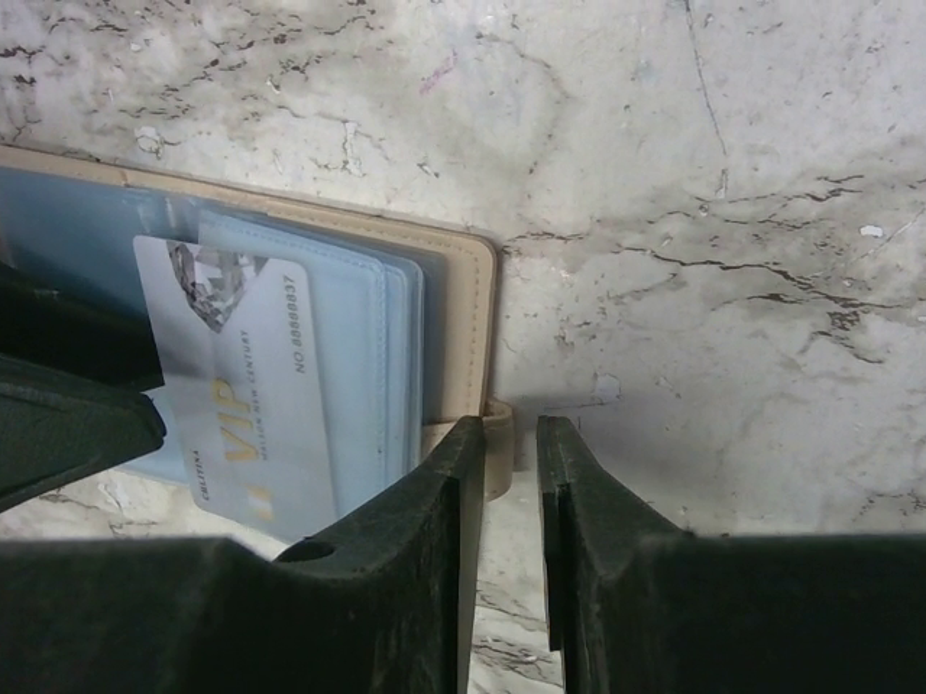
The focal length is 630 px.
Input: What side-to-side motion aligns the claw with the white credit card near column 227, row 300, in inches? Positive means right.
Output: -2.7
